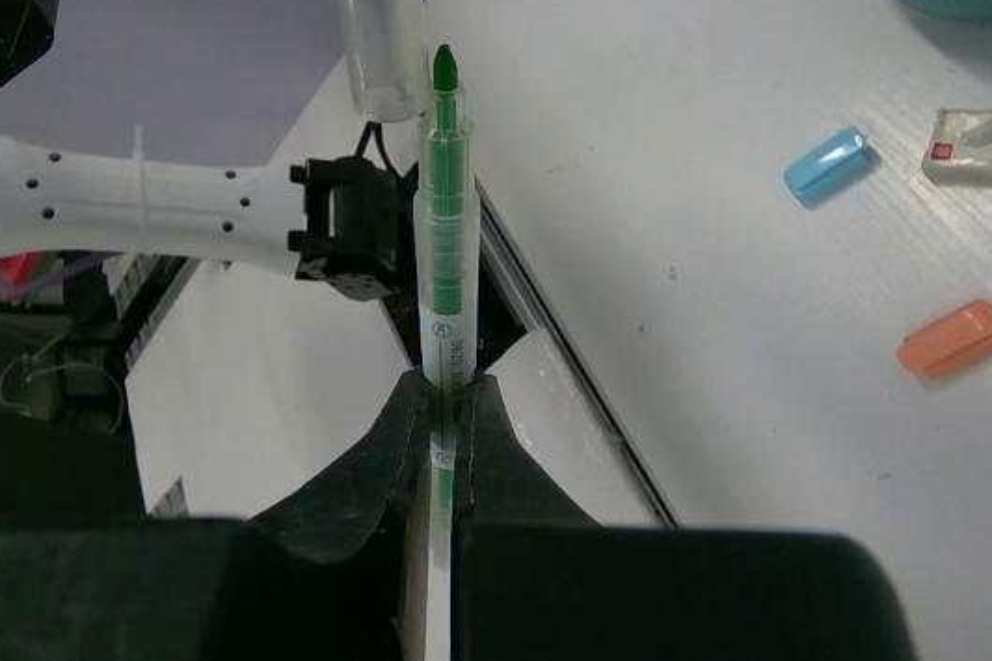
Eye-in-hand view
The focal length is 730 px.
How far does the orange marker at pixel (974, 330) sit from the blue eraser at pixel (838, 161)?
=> 10.9 centimetres
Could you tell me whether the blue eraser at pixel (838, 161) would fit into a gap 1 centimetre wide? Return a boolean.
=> false
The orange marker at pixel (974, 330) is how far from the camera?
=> 33.0 centimetres
